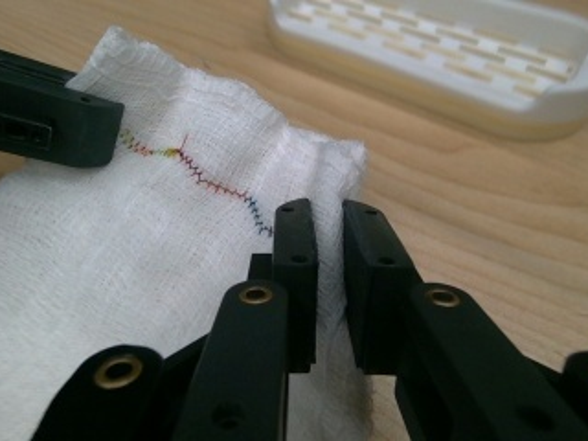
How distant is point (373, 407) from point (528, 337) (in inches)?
2.24

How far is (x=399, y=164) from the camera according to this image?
0.16m

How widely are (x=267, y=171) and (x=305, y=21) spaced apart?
0.396ft

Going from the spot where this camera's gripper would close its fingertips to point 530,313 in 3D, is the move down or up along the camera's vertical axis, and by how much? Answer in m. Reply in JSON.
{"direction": "down", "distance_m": 0.022}

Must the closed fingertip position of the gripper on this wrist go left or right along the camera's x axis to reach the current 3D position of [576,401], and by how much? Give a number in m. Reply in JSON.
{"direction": "right", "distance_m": 0.029}

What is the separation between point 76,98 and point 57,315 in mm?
65

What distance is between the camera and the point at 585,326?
0.12m

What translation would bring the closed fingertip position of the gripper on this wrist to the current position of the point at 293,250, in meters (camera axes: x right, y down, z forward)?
(-0.009, 0.000, -0.033)

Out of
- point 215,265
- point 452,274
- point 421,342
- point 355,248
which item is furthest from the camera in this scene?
point 452,274

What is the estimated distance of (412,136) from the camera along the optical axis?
6.75 inches

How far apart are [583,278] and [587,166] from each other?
55 millimetres

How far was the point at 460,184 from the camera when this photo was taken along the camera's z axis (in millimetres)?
155

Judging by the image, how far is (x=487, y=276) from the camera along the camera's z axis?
0.430 ft

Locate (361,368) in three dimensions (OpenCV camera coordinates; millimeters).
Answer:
(14, 30, 81)

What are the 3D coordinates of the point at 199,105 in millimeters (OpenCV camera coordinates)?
(-31, -38, 132)

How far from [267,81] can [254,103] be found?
72 mm

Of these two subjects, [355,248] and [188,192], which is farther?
[188,192]

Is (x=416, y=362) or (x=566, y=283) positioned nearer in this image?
(x=416, y=362)

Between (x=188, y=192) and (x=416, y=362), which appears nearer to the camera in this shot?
(x=416, y=362)

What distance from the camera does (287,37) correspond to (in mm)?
202

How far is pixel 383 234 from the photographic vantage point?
0.282 ft

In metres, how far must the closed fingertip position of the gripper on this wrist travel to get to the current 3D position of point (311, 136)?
0.04

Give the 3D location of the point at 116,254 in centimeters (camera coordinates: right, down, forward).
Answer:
(-5.0, 1.0, 11.2)

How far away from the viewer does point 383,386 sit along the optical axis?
0.318 ft

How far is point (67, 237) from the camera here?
116 millimetres

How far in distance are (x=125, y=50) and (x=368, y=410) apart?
4.55 inches

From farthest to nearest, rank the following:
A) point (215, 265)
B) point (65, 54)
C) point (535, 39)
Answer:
point (65, 54), point (535, 39), point (215, 265)
